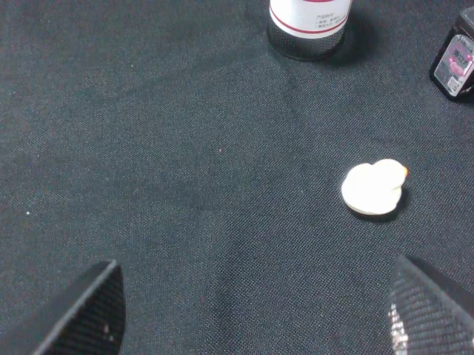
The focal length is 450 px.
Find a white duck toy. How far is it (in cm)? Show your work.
Position in the image: (371, 190)
Endpoints: (346, 177), (400, 193)
Apparent span = sqrt((400 - 346)^2 + (193 - 177)^2) = 56 px
Physical span: about 4.3 cm
Depth = focal length * physical span / apparent span = 450 * 4.3 / 56 = 34.6 cm
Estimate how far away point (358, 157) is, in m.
0.406
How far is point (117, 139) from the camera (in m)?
0.413
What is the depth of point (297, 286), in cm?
34.6
